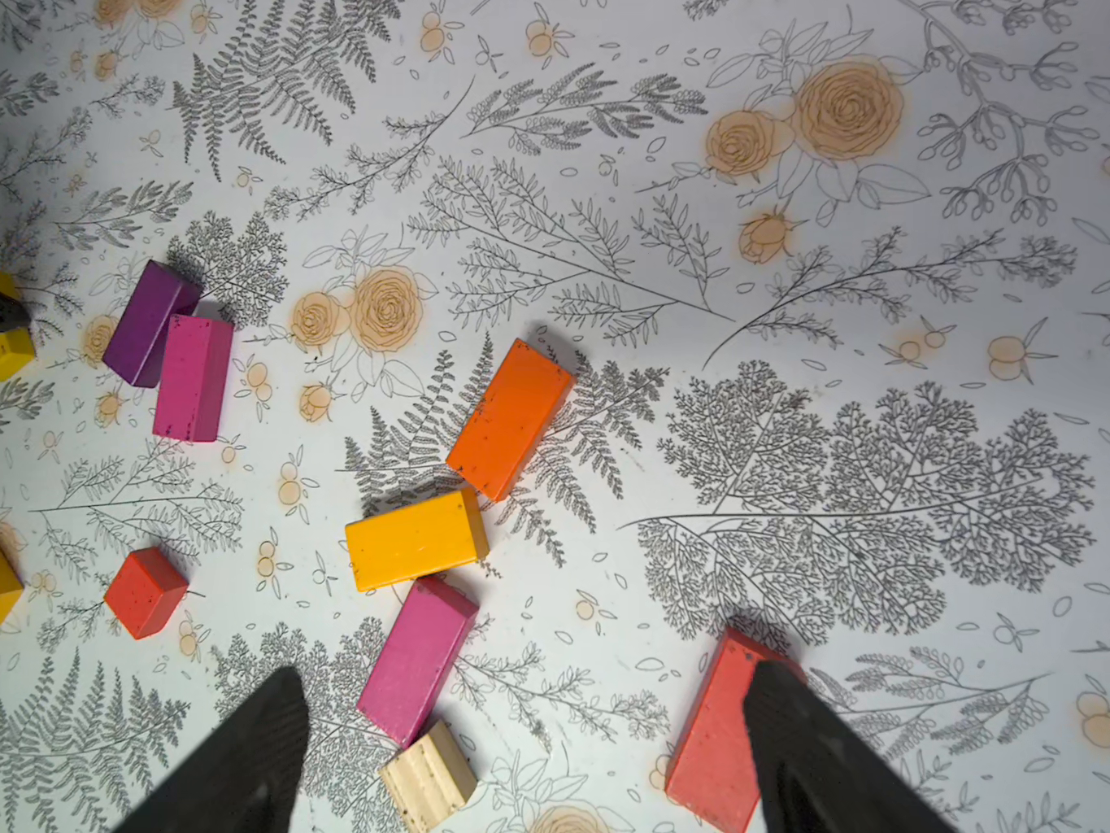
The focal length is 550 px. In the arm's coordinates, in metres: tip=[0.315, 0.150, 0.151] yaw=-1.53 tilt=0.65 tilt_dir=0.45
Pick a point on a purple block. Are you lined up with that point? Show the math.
Purple block: pixel (166, 295)
Spot straight below the gripper: (622, 558)
Gap right in the picture ≈ -0.237 m
Gap up in the picture ≈ 0.116 m
Picture right, in the arm's axes = (cos(yaw), sin(yaw)) = (cos(-1.53), sin(-1.53)) = (0.041, -0.999)
Picture up, in the arm's axes = (-sin(yaw), cos(yaw)) = (0.999, 0.041)
Move = gap right × picture right + gap up × picture up = -0.237 × (0.041, -0.999) + 0.116 × (0.999, 0.041) = (0.106, 0.242) m
Target = tip + move = (0.315, 0.150) + (0.106, 0.242) = (0.421, 0.392) m
Length of the move = √(0.106² + 0.242²) = 0.264 m
Lined up (within 0.02 m)? 0.264 ≥ 0.02, so no
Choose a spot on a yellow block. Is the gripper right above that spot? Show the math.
Yellow block: pixel (410, 543)
Spot straight below the gripper: (622, 558)
Gap right in the picture ≈ -0.090 m
Gap up in the picture ≈ 0.003 m
Picture right, in the arm's axes = (cos(yaw), sin(yaw)) = (cos(-1.53), sin(-1.53)) = (0.041, -0.999)
Picture up, in the arm's axes = (-sin(yaw), cos(yaw)) = (0.999, 0.041)
Move = gap right × picture right + gap up × picture up = -0.090 × (0.041, -0.999) + 0.003 × (0.999, 0.041) = (-0.001, 0.090) m
Target = tip + move = (0.315, 0.150) + (-0.001, 0.090) = (0.314, 0.240) m
Length of the move = √((-0.001)² + 0.090²) = 0.090 m
Lined up (within 0.02 m)? 0.090 ≥ 0.02, so no
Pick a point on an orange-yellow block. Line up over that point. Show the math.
Orange-yellow block: pixel (524, 397)
Spot straight below the gripper: (622, 558)
Gap right in the picture ≈ -0.039 m
Gap up in the picture ≈ 0.062 m
Picture right, in the arm's axes = (cos(yaw), sin(yaw)) = (cos(-1.53), sin(-1.53)) = (0.041, -0.999)
Picture up, in the arm's axes = (-sin(yaw), cos(yaw)) = (0.999, 0.041)
Move = gap right × picture right + gap up × picture up = -0.039 × (0.041, -0.999) + 0.062 × (0.999, 0.041) = (0.060, 0.042) m
Target = tip + move = (0.315, 0.150) + (0.060, 0.042) = (0.375, 0.192) m
Length of the move = √(0.060² + 0.042²) = 0.073 m
Lined up before moving (within 0.02 m)? 0.073 ≥ 0.02, so no
